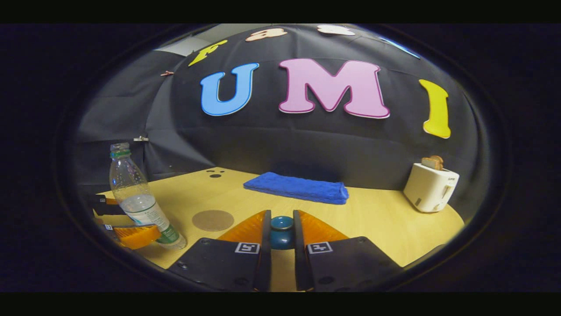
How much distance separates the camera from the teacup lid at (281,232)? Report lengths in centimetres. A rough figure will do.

Approximately 11 cm.

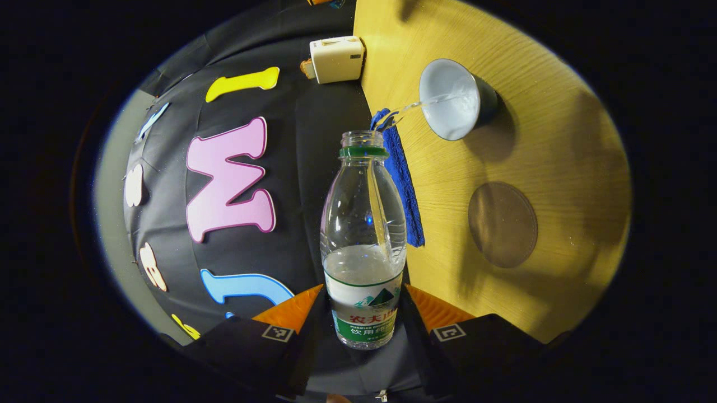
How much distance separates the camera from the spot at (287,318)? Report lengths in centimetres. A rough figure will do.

Approximately 8 cm.

